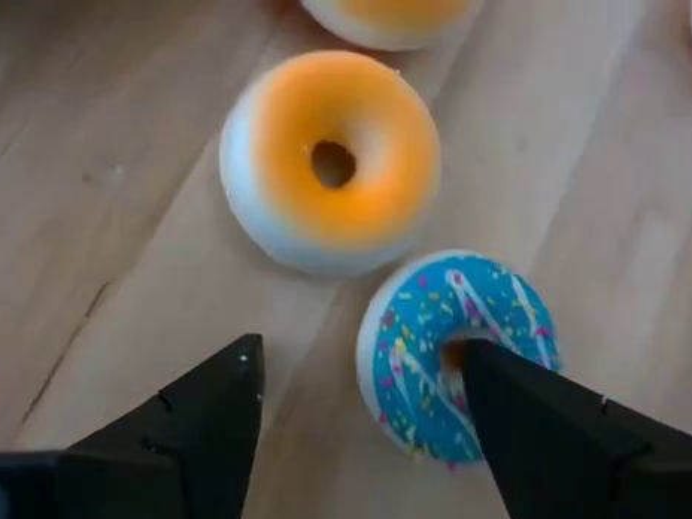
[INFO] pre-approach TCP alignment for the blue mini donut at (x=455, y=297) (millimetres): right 18, up 15
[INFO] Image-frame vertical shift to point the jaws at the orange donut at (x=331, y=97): up
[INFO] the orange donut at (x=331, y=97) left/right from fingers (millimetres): left 9
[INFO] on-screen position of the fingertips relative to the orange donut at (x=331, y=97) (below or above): below
